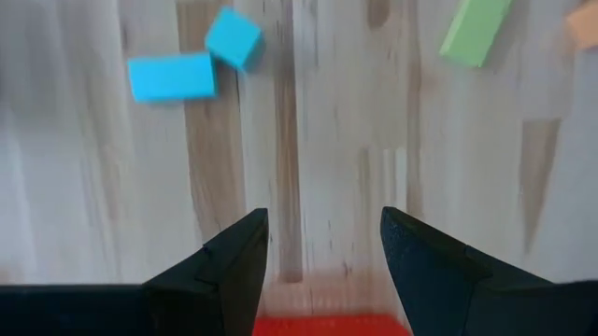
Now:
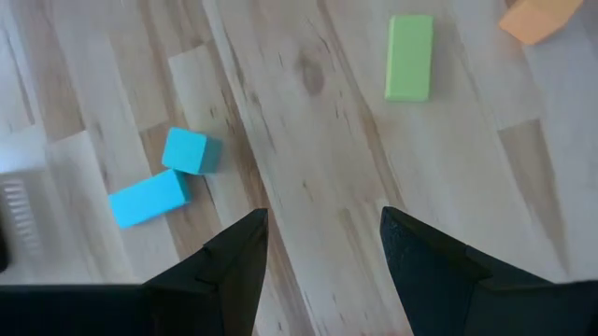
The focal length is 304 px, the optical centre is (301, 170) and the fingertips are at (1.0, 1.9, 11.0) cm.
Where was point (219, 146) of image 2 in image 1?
[264, 47]
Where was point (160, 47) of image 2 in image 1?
out of view
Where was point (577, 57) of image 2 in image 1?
out of view
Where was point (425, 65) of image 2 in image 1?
[491, 33]
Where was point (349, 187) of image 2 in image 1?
[376, 129]
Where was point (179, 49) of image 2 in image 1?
out of view
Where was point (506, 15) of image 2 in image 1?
[574, 13]
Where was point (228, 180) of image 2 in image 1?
[260, 85]
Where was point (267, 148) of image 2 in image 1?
[310, 65]
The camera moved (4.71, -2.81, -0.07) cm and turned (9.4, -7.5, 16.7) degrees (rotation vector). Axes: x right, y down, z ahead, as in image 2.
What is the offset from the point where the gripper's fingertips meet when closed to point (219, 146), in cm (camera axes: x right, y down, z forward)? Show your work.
In image 1: (264, 47)
Lens distortion: small
Without the rotation = (264, 47) rotated by (-9.4, 7.5, -16.7) degrees = (280, 112)
Disparity in x = 280 - 219 = 61 px
Pixels from centre = 280 - 301 = -21 px
Depth = (focal length * move right - pixels from centre * move ahead) / disparity = (304 * 4.71 - (-21) * (-0.07)) / 61 = (1431.84 - 1.47) / 61 = 1430.37 / 61 = 23.4 cm
Right of the camera = (x - centre x) * depth / focal length = (219 - 301) * 23.4 / 304 = -6.3 cm
Down from the camera = (y - centre y) * depth / focal length = (146 - 170) * 23.4 / 304 = -1.8 cm
Offset = (right, down, depth) - fingertips = (-6.3, -1.8, 23.4) - (1.0, 1.9, 11.0) = (-7.3, -3.7, 12.4) cm
Would closing now pinch that exact spot? no
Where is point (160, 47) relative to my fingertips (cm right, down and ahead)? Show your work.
In image 1: out of view, so can't triangulate
Depth ~ 25.3 cm
Right of the camera ~ -11.9 cm
Down from the camera ~ -10.4 cm
Offset = (right, down, depth) - fingertips = (-11.9, -10.4, 25.3) - (1.0, 1.9, 11.0) = (-12.9, -12.3, 14.3) cm
Would closing now pinch that exact spot? no
